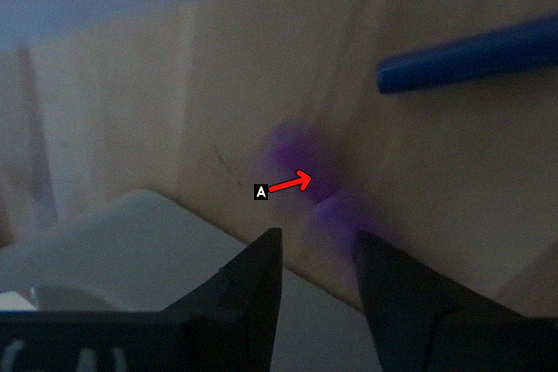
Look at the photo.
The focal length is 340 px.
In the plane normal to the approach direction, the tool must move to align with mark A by 5 mm left and 17 mm up.
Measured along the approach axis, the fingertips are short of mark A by 20 mm.
